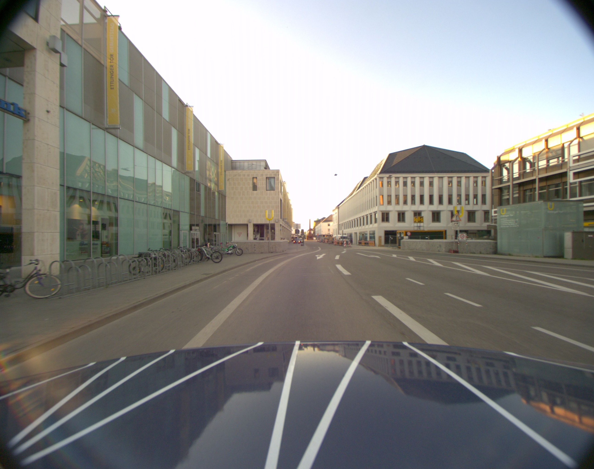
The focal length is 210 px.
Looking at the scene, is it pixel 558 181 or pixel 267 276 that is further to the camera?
pixel 558 181

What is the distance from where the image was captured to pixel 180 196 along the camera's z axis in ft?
78.2

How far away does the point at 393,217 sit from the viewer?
38015 millimetres

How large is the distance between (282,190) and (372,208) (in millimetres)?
18469

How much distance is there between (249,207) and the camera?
3818 cm

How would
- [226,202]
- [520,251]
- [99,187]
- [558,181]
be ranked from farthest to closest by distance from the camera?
[226,202]
[558,181]
[520,251]
[99,187]

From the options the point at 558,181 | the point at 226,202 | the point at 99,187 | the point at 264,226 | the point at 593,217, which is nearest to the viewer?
the point at 99,187

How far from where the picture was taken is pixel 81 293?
6631mm

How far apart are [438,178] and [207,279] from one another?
43232mm

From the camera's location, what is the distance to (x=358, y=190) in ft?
166

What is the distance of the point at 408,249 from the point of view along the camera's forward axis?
82.7 feet

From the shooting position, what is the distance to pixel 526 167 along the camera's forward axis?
81.6ft

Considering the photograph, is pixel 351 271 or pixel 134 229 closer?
pixel 351 271

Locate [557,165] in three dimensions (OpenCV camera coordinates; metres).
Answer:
(27.13, -7.41, 21.79)

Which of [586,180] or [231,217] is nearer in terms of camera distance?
[586,180]

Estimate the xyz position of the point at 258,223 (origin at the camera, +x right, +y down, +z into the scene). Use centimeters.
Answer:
(-737, -246, 3889)

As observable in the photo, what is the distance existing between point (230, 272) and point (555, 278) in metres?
13.3

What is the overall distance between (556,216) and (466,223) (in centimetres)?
2599

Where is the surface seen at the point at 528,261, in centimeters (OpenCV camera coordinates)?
(1385, 150, 1252)

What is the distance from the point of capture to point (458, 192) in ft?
124

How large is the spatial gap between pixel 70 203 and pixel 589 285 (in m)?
24.7

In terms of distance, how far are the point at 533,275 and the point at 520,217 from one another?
38.3 ft

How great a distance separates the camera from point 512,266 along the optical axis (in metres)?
11.2
